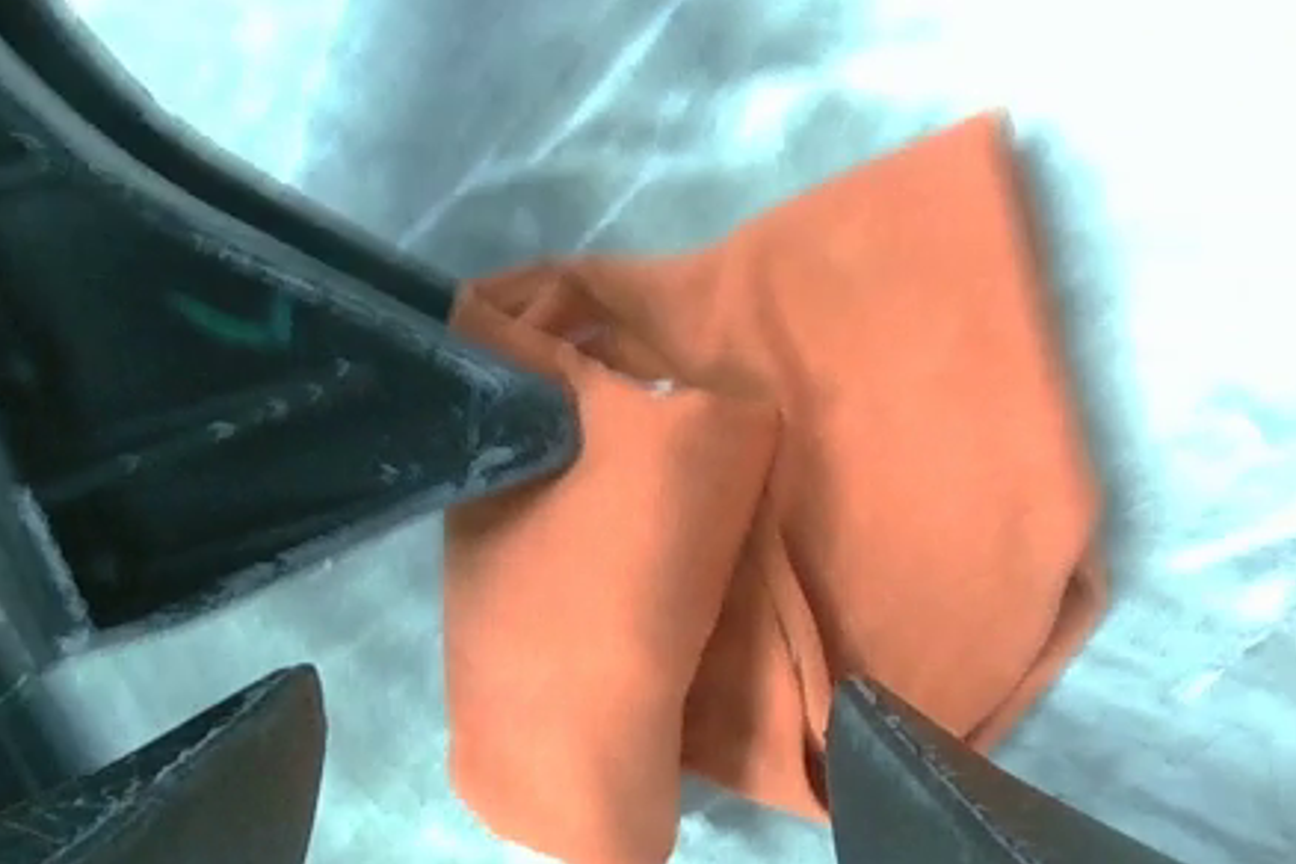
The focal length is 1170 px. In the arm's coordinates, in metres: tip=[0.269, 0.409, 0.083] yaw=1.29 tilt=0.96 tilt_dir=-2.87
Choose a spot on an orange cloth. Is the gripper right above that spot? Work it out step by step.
Orange cloth: pixel (827, 486)
Spot straight below the gripper: (783, 639)
Error right in the image ≈ 0.006 m
Error up in the image ≈ 0.026 m
Image right, in the arm's axes = (cos(yaw), sin(yaw)) = (cos(1.29), sin(1.29)) = (0.277, 0.961)
Image up, in the arm's axes = (-sin(yaw), cos(yaw)) = (-0.961, 0.277)
Move = error right × image right + error up × image up = 0.006 × (0.277, 0.961) + 0.026 × (-0.961, 0.277) = (-0.023, 0.013) m
New position = tip + move = (0.269, 0.409) + (-0.023, 0.013) = (0.246, 0.422) m
Length of the move = √((-0.023)² + 0.013²) = 0.026 m
Lined up (within 0.02 m)? 0.026 ≥ 0.02, so no
